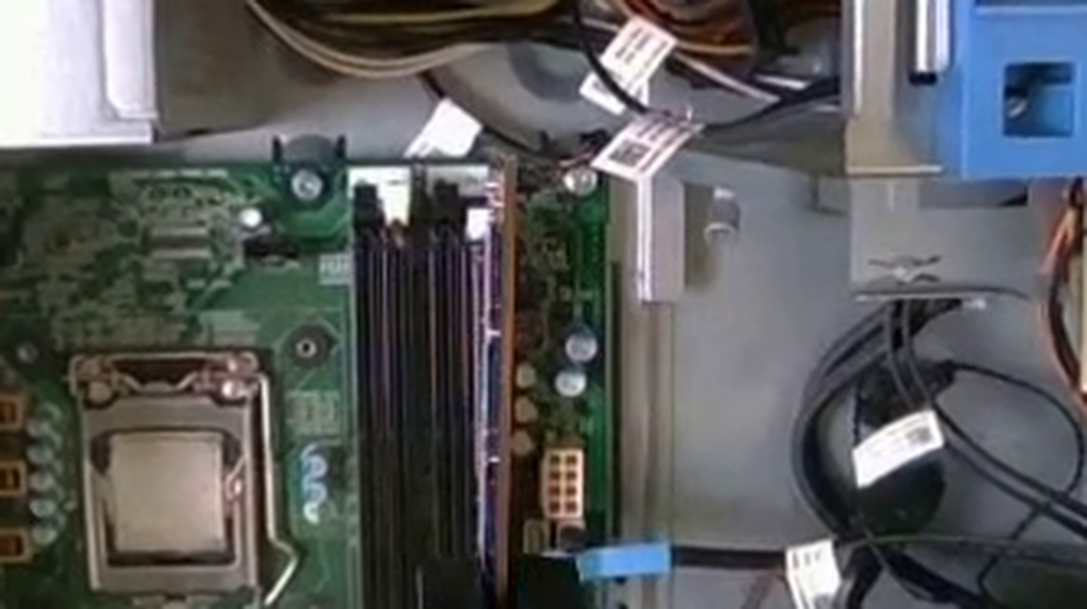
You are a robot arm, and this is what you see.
Q1. Judging by the image, how wide do you think the CPU socket near x=175, y=427 is?
A1. 50 millimetres

Q2. Please report the distance between the lens and the CPU socket near x=175, y=427.
A2. 346 millimetres

